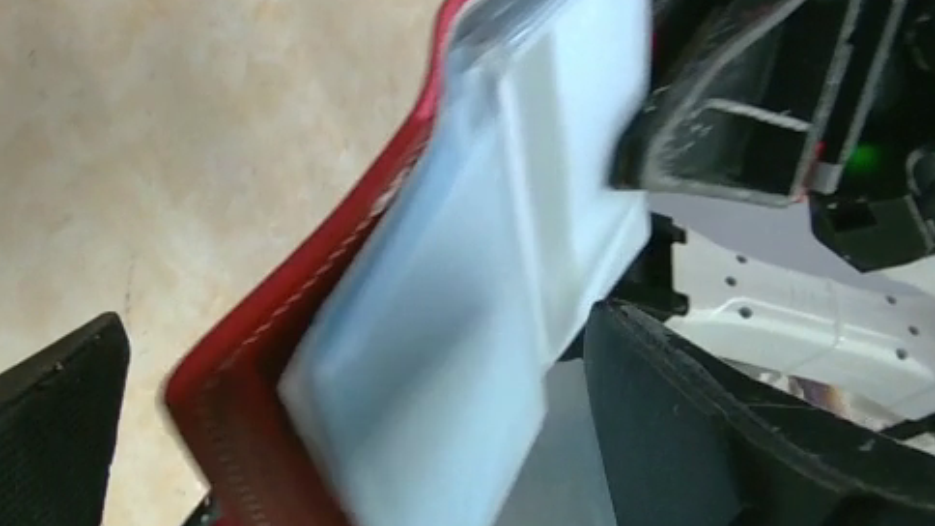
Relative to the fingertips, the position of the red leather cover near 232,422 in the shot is lower.
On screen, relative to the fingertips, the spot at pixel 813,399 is lower.
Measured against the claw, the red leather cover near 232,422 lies left.
